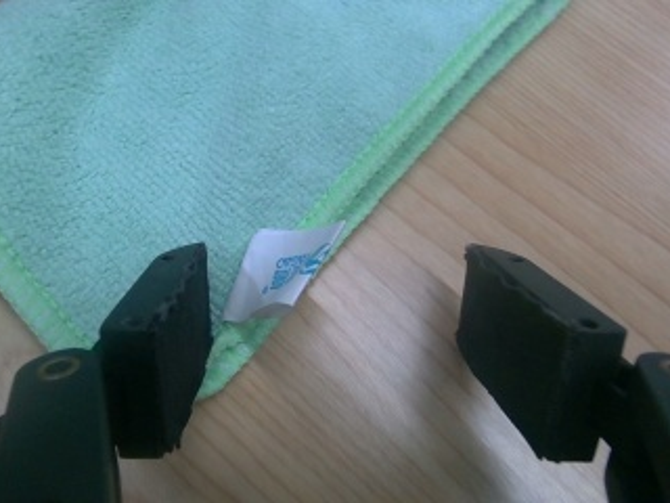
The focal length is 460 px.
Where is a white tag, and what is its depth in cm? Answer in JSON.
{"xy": [285, 254], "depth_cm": 9.6}
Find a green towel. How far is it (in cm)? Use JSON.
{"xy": [107, 130], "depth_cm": 12.9}
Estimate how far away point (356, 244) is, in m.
0.119
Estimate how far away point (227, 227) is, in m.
0.107
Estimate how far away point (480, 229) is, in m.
0.120
